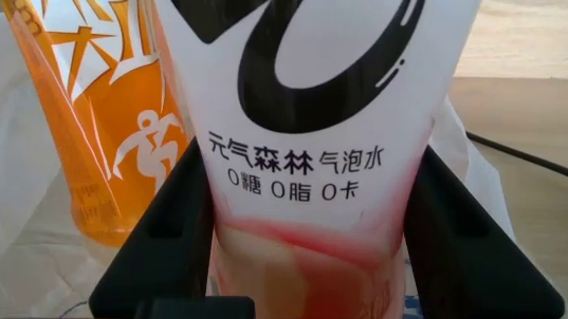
### Can you tell how far the spot at pixel (321, 189) is from the camera, in cm? Round it.
8 cm

### Range to the spot at pixel (7, 236), in cm? Round it.
17 cm

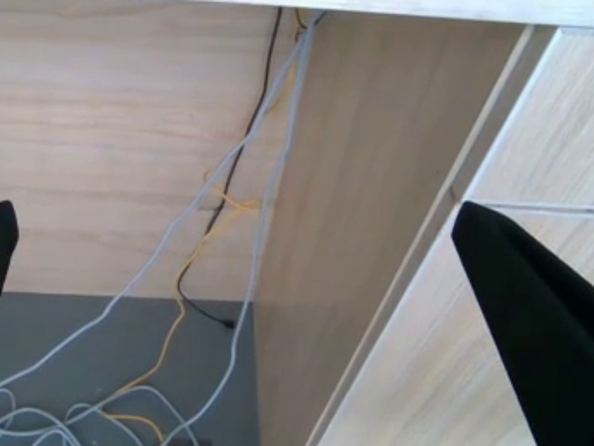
### Can you tell how far the spot at pixel (399, 346) is from the camera, in cm? Round it.
54 cm

### Range to the spot at pixel (406, 180), in cm? Round it.
51 cm

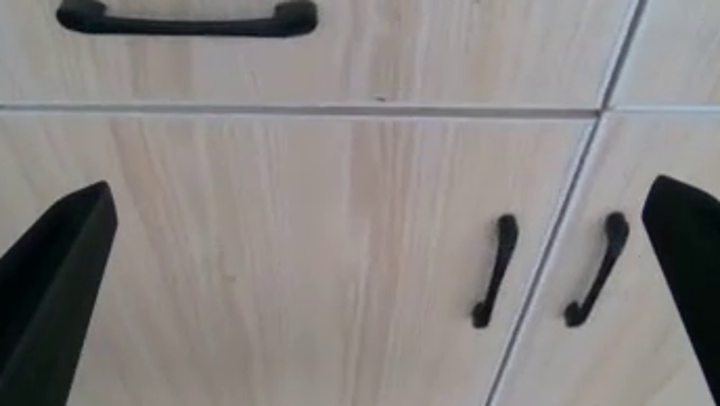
### Can you tell how far the spot at pixel (361, 273) is from the camera, in cm? Round it.
55 cm

### Range to the spot at pixel (84, 55), in cm? Round it.
37 cm

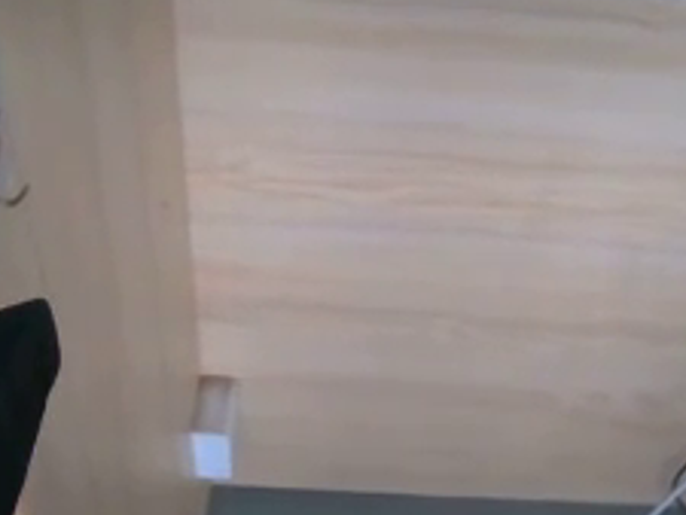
### Can you tell how far the spot at pixel (403, 397) is from the camera, in cm? Round it.
116 cm

### Range to the spot at pixel (419, 470), in cm? Round it.
125 cm

